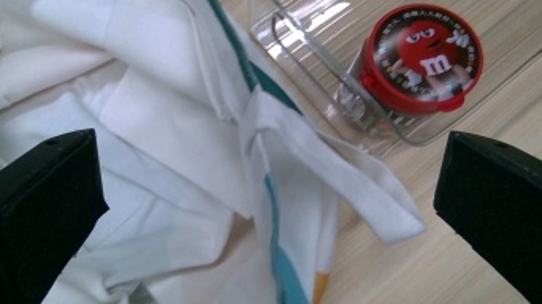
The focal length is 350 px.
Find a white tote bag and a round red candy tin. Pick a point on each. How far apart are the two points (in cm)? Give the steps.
White tote bag: pixel (67, 41), depth ≈ 26.4 cm
Round red candy tin: pixel (420, 72), depth ≈ 18.9 cm
Difference across the image ≈ 23.7 cm
Depth difference = 26.4 - 18.9 = 7.5 cm
Straight-line distance = sqrt(difference across the image^2 + depth difference^2) = sqrt(23.7^2 + 7.5^2) = 24.9 cm
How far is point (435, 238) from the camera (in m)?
0.25
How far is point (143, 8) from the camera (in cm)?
24.4
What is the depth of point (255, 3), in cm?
29.9
